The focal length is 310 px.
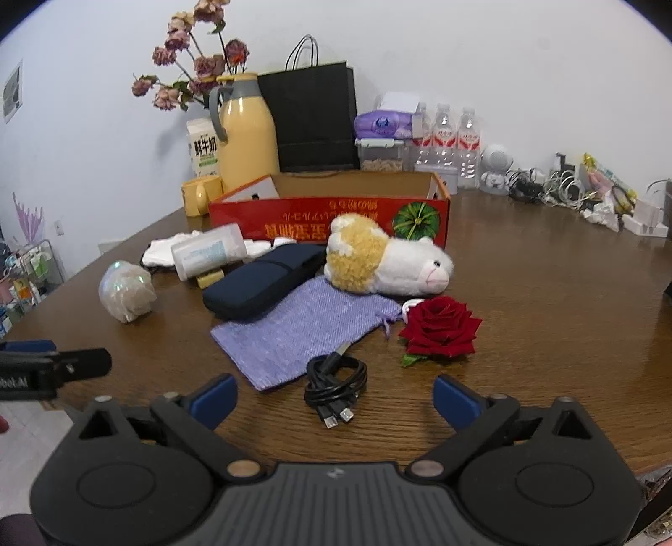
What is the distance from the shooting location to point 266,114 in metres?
0.587

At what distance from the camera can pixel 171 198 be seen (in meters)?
0.959

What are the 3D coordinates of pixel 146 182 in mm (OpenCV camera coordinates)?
(-709, -450, 941)

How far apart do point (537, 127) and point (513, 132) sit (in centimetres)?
7.9

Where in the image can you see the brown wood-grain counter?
(546, 294)

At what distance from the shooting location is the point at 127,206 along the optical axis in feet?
3.328

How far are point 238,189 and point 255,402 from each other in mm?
397

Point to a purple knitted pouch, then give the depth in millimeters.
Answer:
(303, 332), 253 millimeters

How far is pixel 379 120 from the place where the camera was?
605mm

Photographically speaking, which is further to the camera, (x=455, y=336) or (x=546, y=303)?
(x=546, y=303)

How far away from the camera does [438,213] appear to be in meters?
0.349

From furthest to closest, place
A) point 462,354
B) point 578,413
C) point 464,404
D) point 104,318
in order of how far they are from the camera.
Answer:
point 104,318 > point 462,354 > point 464,404 > point 578,413

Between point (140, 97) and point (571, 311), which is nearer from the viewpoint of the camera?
point (571, 311)

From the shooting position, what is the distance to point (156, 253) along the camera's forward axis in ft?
1.238

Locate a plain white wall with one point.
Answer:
(504,63)

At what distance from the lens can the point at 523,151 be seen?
0.665 meters

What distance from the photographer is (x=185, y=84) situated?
0.617m

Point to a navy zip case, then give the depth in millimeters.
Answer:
(261, 282), 277 millimeters

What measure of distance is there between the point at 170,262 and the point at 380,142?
1.666ft

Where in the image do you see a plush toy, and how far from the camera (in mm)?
(387, 261), 265 mm

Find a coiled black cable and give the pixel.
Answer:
[336, 382]

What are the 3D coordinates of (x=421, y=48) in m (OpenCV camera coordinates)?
(0.216, -0.658, 0.582)

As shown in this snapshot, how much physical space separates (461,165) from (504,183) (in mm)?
128
